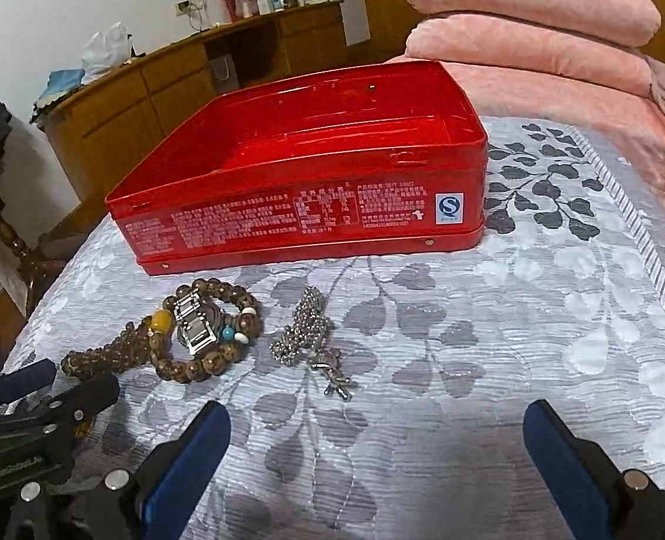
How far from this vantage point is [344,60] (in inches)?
98.53

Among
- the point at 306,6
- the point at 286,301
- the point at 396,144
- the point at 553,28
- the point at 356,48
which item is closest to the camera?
the point at 286,301

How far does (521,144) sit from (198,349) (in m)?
0.31

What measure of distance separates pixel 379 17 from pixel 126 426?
13.628 ft

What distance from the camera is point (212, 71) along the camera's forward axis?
1.61 meters

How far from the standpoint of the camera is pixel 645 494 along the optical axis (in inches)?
1.65

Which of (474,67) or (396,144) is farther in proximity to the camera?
(474,67)

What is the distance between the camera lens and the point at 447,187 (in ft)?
0.57

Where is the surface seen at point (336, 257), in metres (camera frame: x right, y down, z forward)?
(0.002, -0.007, 0.218)

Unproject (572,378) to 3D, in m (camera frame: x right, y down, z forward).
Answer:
(0.105, 0.046, 0.128)

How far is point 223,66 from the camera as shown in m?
1.67

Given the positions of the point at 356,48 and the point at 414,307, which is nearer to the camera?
the point at 414,307

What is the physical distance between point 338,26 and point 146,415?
2.90m

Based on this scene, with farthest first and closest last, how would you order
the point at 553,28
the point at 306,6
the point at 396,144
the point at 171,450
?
the point at 306,6, the point at 553,28, the point at 396,144, the point at 171,450

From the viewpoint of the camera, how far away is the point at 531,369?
0.449 ft

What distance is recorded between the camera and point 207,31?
1.48 meters

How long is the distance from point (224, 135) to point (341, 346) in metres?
0.31

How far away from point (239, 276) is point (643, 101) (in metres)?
0.90

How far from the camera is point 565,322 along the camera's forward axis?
14.9 centimetres

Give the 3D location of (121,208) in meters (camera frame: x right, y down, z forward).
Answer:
(-0.140, -0.043, 0.206)

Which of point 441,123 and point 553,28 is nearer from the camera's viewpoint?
point 441,123

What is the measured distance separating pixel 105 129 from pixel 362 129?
1.40 meters

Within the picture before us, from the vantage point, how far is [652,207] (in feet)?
0.64
